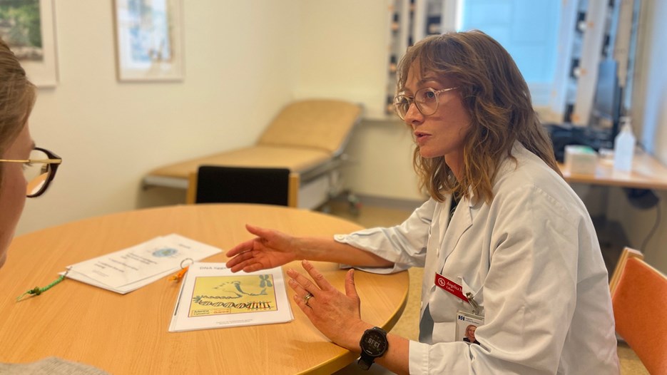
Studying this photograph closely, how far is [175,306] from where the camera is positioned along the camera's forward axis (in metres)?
1.11

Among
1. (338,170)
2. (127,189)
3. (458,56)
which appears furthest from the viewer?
(338,170)

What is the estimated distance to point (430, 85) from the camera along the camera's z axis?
3.60 ft

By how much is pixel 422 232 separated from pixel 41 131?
5.99 ft

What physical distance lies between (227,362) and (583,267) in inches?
27.4

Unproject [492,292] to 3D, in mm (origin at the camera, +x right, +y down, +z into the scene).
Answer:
(299, 198, 932)

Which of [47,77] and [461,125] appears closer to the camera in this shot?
[461,125]

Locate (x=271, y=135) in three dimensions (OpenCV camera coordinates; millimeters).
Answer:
(-509, -430, 4074)

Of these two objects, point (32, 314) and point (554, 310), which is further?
point (32, 314)

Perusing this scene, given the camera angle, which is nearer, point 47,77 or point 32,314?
point 32,314

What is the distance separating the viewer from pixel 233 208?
6.31 feet

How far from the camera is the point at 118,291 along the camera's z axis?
118 centimetres

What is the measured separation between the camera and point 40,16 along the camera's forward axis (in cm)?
216

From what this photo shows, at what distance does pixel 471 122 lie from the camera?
1080mm

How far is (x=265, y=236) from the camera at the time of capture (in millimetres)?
1338

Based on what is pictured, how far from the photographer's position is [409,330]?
2365 mm

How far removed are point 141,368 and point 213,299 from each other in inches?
11.0

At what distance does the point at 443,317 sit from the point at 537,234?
0.33m

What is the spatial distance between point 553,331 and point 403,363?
27 cm

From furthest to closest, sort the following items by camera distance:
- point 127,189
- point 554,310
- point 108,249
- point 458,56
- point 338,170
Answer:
point 338,170
point 127,189
point 108,249
point 458,56
point 554,310

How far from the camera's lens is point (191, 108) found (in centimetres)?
325

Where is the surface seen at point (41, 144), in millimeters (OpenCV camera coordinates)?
(-1324, -195, 2248)

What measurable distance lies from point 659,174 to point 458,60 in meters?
1.94
